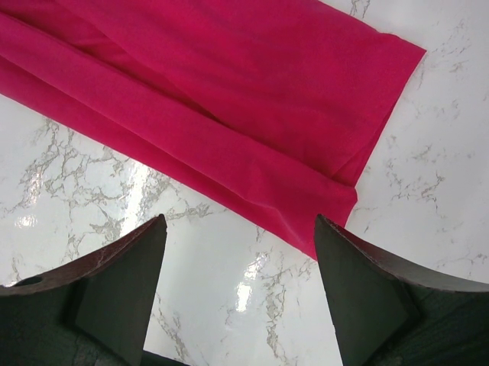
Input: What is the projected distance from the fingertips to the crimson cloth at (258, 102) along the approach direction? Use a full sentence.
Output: The approach depth from the fingertips to the crimson cloth is about 138 mm.
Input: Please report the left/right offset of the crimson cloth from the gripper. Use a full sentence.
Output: Laterally, the crimson cloth lies away from the gripper tips by 16 mm right.
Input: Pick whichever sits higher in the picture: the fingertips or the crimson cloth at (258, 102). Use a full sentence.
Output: In the picture, the crimson cloth at (258, 102) appears higher than the fingertips.
